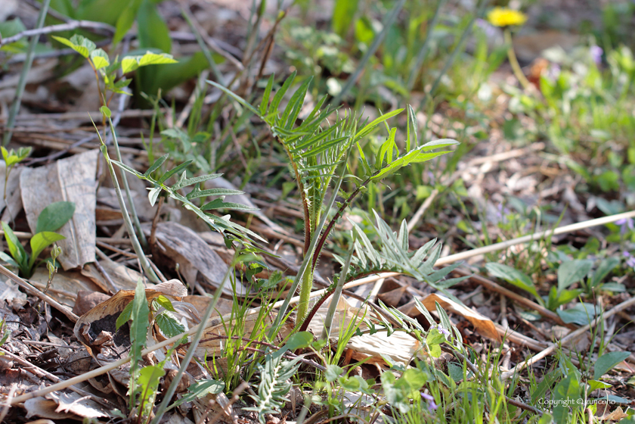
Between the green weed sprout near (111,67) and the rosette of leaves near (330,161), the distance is 9 inches.
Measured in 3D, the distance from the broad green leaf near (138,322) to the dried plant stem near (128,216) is 4 inches.
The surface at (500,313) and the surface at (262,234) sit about 11 inches from each other.
